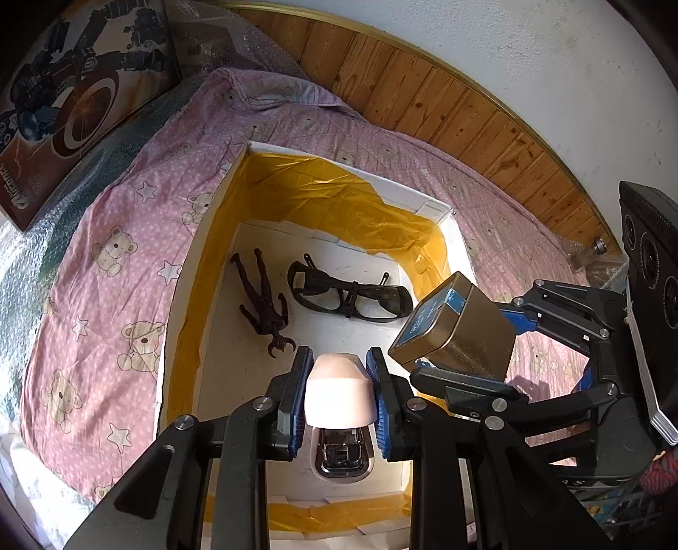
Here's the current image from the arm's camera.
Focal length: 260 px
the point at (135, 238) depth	24 centimeters
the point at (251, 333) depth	24 centimeters
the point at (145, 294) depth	22 centimeters
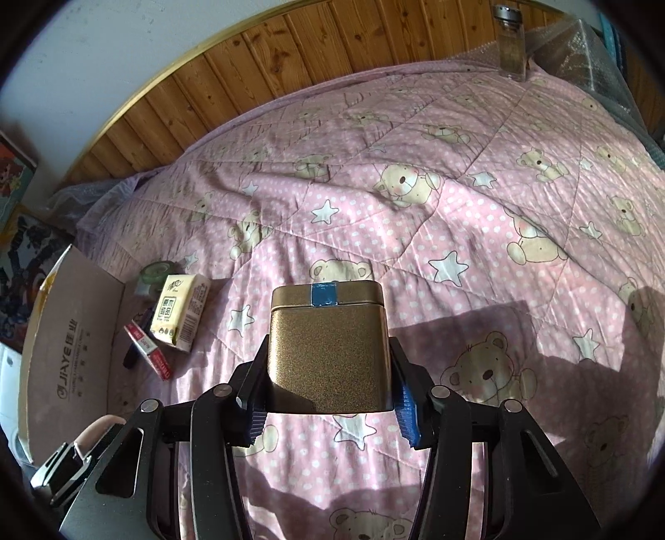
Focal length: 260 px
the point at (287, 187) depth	28 centimeters
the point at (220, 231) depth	29 centimeters
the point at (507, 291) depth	15 centimeters
